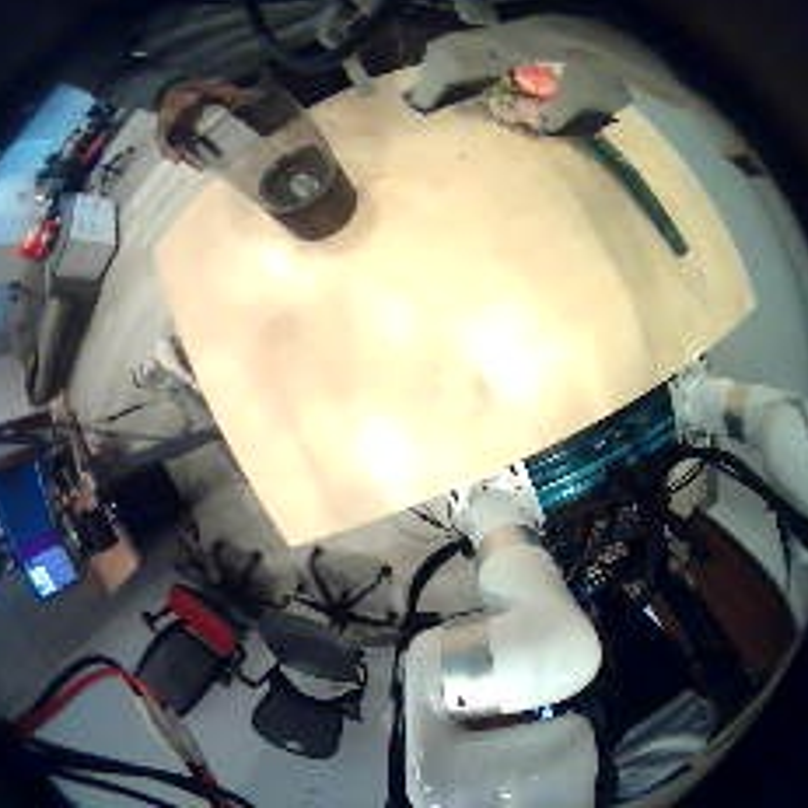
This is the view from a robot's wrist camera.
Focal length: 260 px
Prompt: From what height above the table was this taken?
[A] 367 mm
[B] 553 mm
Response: A

